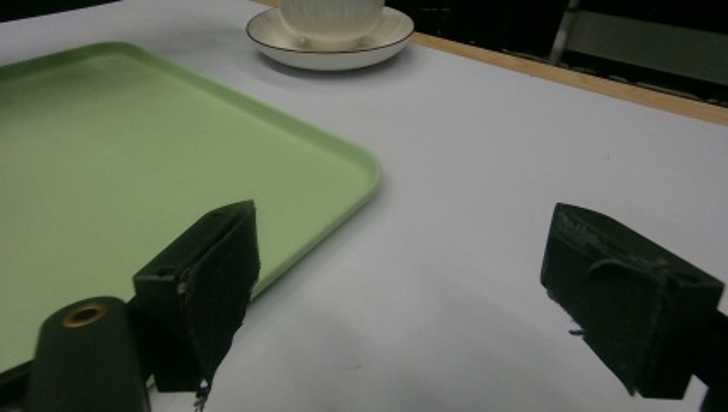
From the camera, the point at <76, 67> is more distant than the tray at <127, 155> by 10.7 cm.
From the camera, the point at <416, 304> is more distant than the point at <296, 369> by 2.5 cm.
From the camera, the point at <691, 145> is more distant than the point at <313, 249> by 8.2 cm.
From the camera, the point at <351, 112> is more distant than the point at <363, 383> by 17.0 cm.
